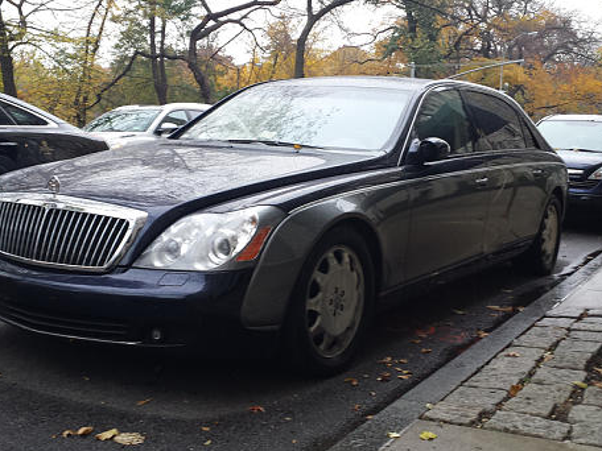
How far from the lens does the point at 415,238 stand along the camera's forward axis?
4.95 metres

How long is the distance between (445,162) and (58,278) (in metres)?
2.67

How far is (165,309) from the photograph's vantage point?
3573mm

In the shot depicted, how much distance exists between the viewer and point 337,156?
15.5 feet

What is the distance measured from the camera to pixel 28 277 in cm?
384

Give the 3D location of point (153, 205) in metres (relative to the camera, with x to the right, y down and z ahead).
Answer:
(-0.67, -0.09, 3.81)

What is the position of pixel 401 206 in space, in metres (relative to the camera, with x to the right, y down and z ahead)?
(0.57, -0.11, 4.79)

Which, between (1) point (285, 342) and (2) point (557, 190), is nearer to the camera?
(1) point (285, 342)

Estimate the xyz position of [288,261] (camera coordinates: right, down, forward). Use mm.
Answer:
(-57, 164, 3822)

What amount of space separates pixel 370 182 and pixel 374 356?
3.25 feet

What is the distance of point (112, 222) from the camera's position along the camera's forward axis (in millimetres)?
3787

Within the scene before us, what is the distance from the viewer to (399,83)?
221 inches

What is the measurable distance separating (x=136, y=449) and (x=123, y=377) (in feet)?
2.70

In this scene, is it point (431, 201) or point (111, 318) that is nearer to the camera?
point (111, 318)

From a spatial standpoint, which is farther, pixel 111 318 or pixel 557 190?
pixel 557 190

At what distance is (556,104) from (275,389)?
170 ft

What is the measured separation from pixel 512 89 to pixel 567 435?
5389cm

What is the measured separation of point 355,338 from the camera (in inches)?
174

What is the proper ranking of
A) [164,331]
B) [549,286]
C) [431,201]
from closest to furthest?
[164,331] < [431,201] < [549,286]

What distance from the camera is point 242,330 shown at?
3.70m

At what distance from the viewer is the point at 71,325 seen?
12.4 ft

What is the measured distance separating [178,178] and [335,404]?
1.34 metres

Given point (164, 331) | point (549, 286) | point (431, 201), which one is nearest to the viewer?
point (164, 331)
